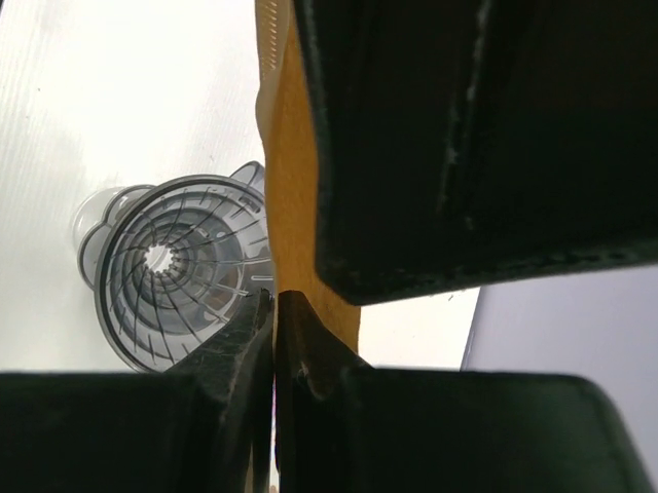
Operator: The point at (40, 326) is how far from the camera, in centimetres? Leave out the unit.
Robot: 34.7
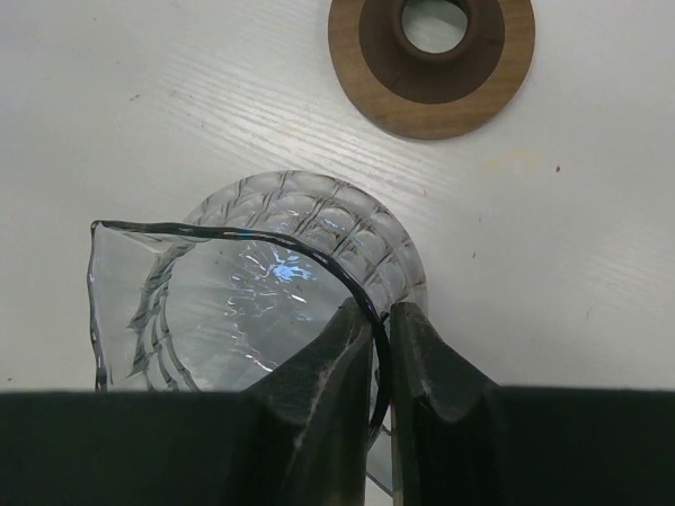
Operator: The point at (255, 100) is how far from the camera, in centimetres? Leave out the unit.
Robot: 24.9
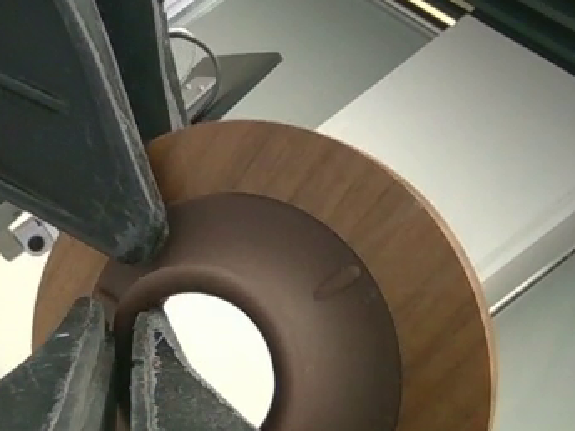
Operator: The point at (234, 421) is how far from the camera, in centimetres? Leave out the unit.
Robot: 8.4
